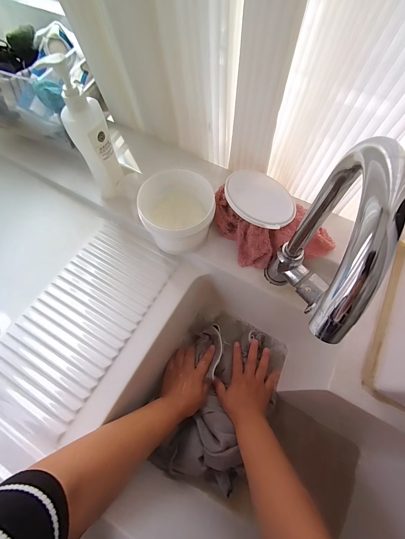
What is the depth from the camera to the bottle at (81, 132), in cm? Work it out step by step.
Edge pixels: (46, 56), (115, 194)
Real size across the line of sight ≈ 25.9 cm
Size in pixels = √((115 - 46)² + (194 - 56)²) = 154 px
Focal length ≈ 240 px
Distance = focal length × real size / size in pixels = 240 × 25.9 / 154 = 40.4 cm
